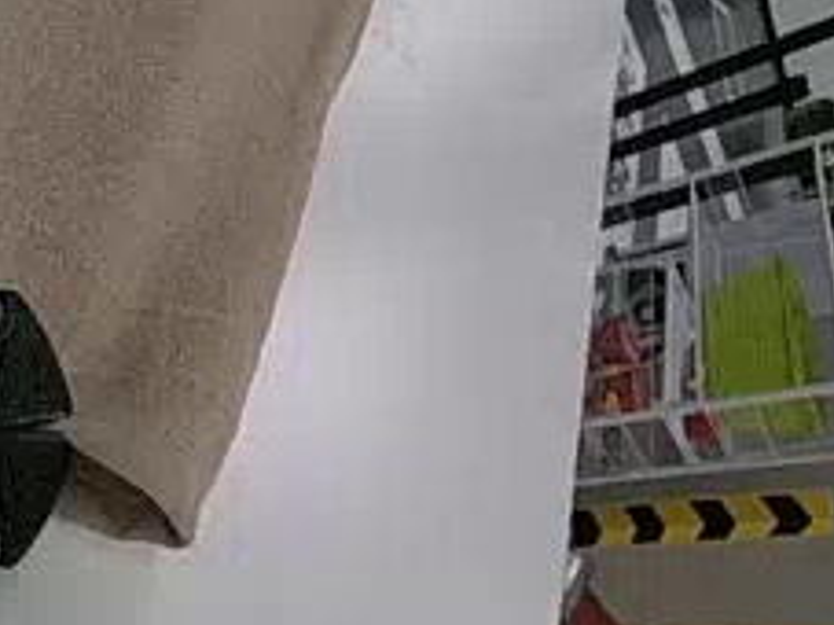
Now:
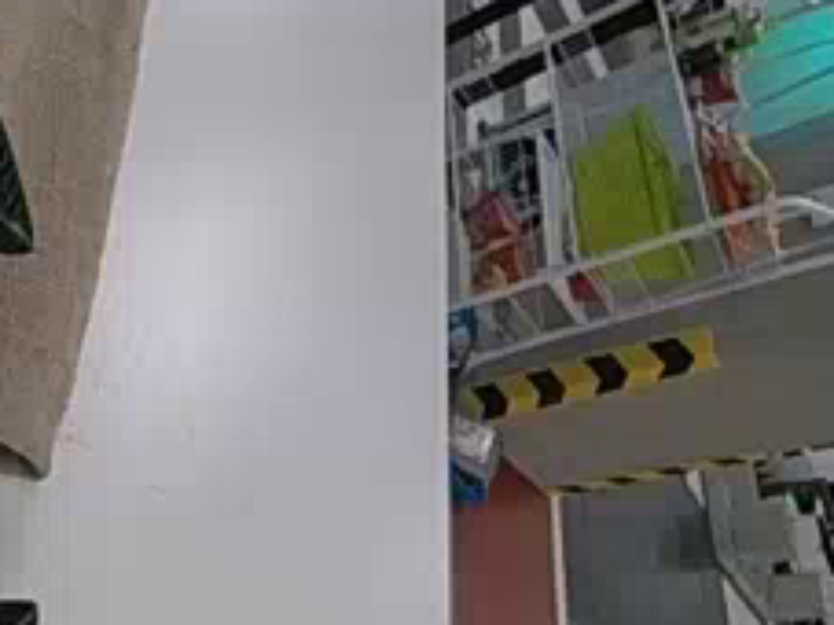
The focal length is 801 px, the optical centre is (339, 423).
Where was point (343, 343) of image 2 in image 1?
[471, 462]
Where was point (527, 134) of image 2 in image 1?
[658, 264]
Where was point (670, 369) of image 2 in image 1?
[783, 527]
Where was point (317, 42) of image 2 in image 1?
[486, 150]
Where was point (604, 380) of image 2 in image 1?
[708, 526]
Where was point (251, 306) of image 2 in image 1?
[385, 411]
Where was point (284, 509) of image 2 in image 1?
out of view
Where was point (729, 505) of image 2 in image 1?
out of view
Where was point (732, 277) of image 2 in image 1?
out of view
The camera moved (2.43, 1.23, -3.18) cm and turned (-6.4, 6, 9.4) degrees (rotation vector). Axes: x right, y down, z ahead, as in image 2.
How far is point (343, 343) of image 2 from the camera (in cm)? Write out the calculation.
In image 1: (471, 462)
Lens distortion: small
Corrected for the turn = (471, 462) rotated by (6.4, -6, -9.4) degrees = (384, 358)
Parallax in x = 384 - 343 = 41 px
Pixels from centre = 384 - 339 = 45 px
Depth = (focal length × move right - pixels from centre × move ahead) / parallax = (801 × 2.43 - 45 × (-3.18)) / 41 = (1946.43 - (-143.1)) / 41 = 2089.53 / 41 = 51.0 cm
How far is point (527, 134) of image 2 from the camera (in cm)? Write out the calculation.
In image 1: (658, 264)
Lens distortion: small
Corrected for the turn = (658, 264) rotated by (6.4, -6, -9.4) degrees = (536, 132)
Parallax in x = 536 - 527 = 9 px, too small to triangulate
Depth by eye ≈ 235.1 cm
